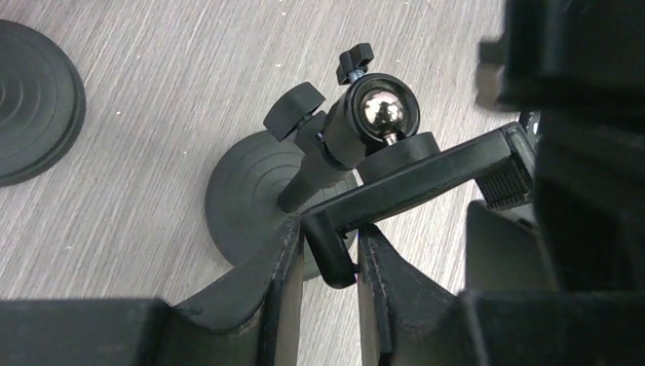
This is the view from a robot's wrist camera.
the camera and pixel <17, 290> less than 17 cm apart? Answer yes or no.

no

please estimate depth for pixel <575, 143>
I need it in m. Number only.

0.064

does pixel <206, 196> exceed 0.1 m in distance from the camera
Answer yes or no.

yes

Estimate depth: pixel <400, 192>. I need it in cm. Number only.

12.7

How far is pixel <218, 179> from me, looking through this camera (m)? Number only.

0.315

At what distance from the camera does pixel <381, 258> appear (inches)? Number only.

4.1

